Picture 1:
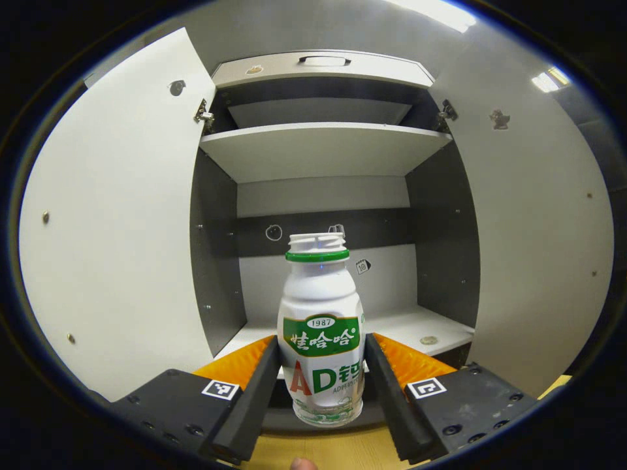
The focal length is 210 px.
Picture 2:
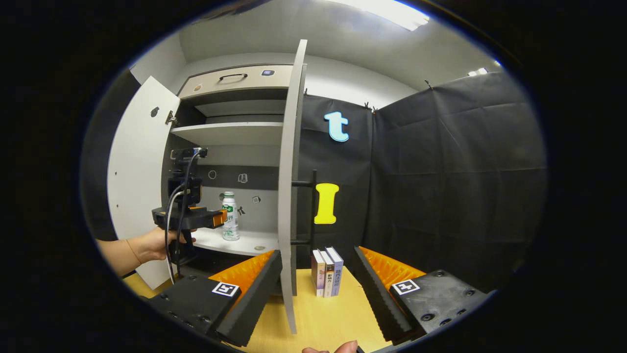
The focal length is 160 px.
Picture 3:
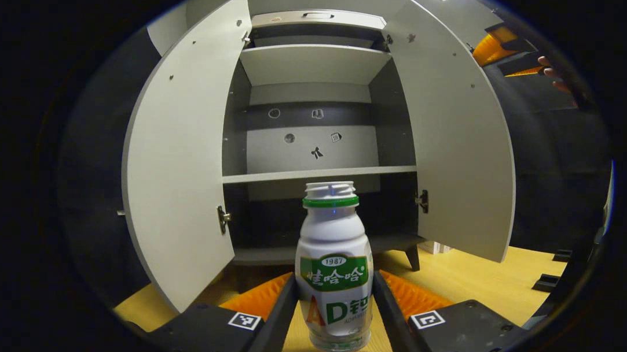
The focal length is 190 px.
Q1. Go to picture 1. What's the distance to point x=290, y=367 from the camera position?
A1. 12.0 cm.

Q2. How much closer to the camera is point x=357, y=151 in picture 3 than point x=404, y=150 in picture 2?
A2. 24.9 cm.

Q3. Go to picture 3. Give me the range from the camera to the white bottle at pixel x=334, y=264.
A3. 10.4 cm.

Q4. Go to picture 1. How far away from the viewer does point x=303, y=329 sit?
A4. 11.6 cm.

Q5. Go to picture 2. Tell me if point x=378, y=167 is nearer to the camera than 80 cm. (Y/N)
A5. N.

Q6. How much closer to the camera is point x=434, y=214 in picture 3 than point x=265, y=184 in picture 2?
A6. 41.1 cm.

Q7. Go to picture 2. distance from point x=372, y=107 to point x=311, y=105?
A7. 63.3 cm.

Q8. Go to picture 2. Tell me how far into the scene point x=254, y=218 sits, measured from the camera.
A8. 72.5 cm.

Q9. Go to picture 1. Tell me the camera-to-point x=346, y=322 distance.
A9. 11.7 cm.

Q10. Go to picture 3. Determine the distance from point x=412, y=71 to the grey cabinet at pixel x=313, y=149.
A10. 45.1 cm.

